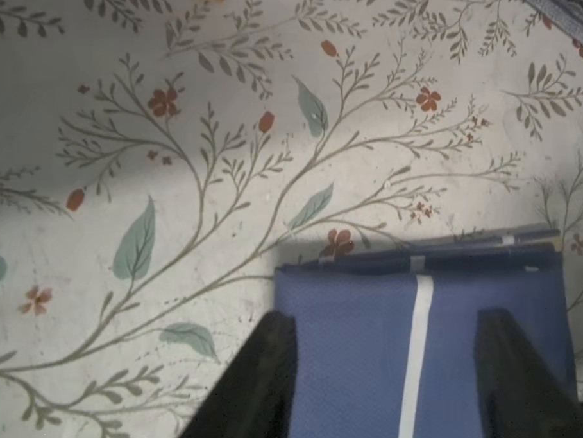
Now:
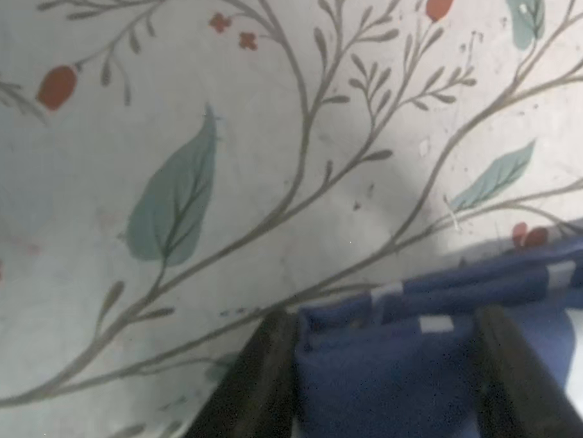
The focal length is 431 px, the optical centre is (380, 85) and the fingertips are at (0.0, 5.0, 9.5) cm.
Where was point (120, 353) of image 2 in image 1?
[113, 330]
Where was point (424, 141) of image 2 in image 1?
[268, 194]
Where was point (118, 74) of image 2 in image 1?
[104, 188]
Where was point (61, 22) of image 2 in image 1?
[76, 169]
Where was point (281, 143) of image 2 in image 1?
[189, 208]
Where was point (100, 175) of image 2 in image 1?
[98, 238]
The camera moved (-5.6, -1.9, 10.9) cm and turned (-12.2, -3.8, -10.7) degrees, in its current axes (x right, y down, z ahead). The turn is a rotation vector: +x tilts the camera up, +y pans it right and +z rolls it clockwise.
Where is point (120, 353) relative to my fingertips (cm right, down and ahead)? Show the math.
Same point in image 1: (113, 330)
Lens distortion: small
Without the rotation = (113, 330) rotated by (12.2, 3.8, 10.7) degrees = (142, 171)
Parallax in y = 171 - 353 = -182 px
Pixels from centre = 171 - 85 = 86 px
Depth = (focal length · move down - pixels from centre · move ahead) / parallax = (431 · (-1.9) - 86 · 10.9) / (-182) = (-818.9 - 937.4) / (-182) = -1756.3 / (-182) = 9.7 cm
Right of the camera ≈ -5.8 cm
Down from the camera ≈ 5.6 cm
From the fingertips = (right, down, depth) - fingertips = (-5.8, 5.6, 9.7) - (0.0, 5.0, 9.5) = (-5.8, 0.6, 0.2) cm
Between the fingers? no
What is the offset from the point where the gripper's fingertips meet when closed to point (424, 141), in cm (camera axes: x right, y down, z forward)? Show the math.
Same point in image 1: (268, 194)
Lens distortion: small
Without the rotation = (268, 194) rotated by (12.2, 3.8, 10.7) degrees = (291, 81)
Parallax in x = 291 - 424 = -133 px
Pixels from centre = 291 - 380 = -89 px
Depth = (focal length · move right - pixels from centre · move ahead) / parallax = (431 · (-5.6) - (-89) · 10.9) / (-133) = (-2413.6 - (-970.1)) / (-133) = -1443.5 / (-133) = 10.9 cm
Right of the camera = (x - centre x) · depth / focal length = (424 - 380) · 10.9 / 431 = 1.1 cm
Down from the camera = (y - centre y) · depth / focal length = (141 - 85) · 10.9 / 431 = 1.4 cm
From the fingertips = (right, down, depth) - fingertips = (1.1, 1.4, 10.9) - (0.0, 5.0, 9.5) = (1.1, -3.6, 1.4) cm
Between the fingers? no
